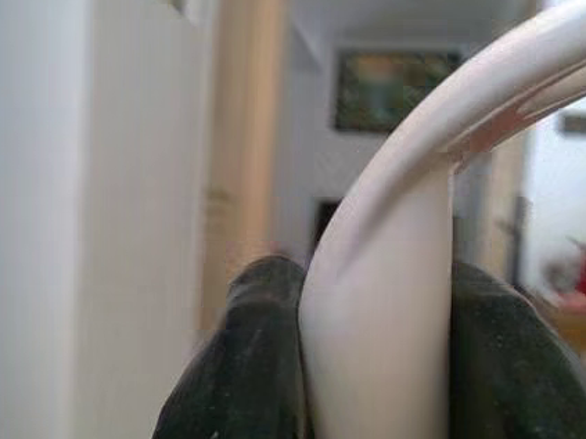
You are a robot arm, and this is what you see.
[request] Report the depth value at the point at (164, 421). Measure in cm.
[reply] 5.9 centimeters.
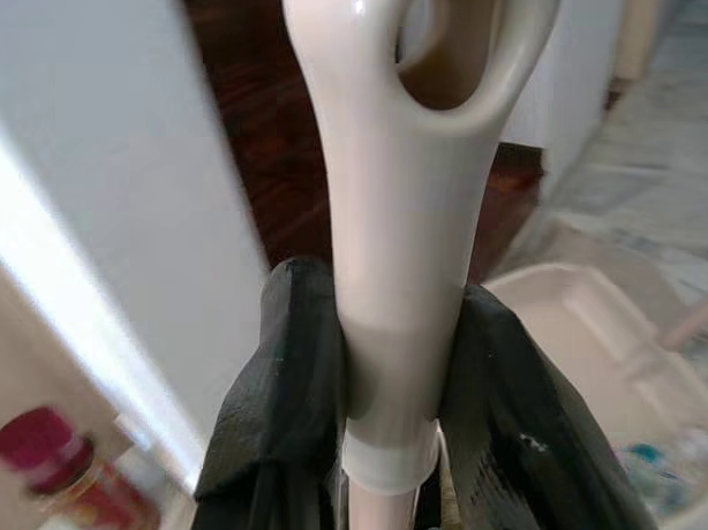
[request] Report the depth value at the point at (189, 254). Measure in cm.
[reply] 41.0 centimeters.
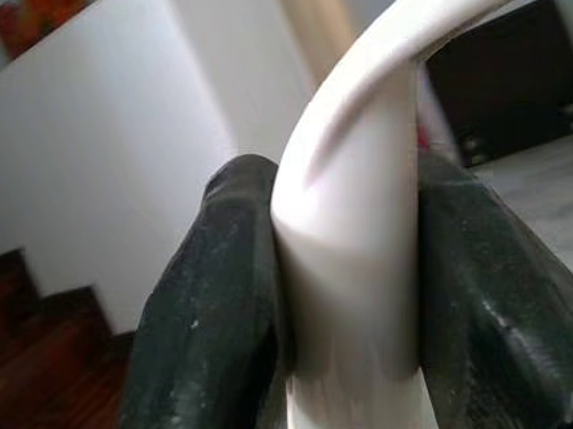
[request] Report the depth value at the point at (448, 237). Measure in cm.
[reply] 6.9 centimeters.
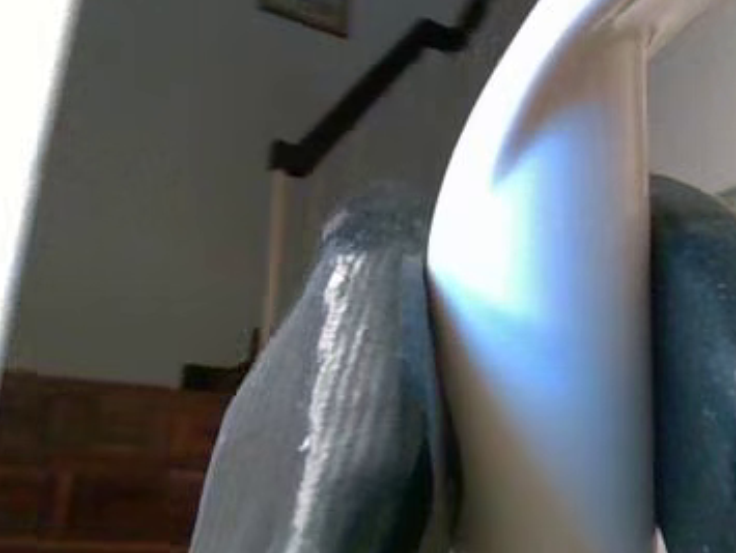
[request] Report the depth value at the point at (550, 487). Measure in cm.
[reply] 7.2 centimeters.
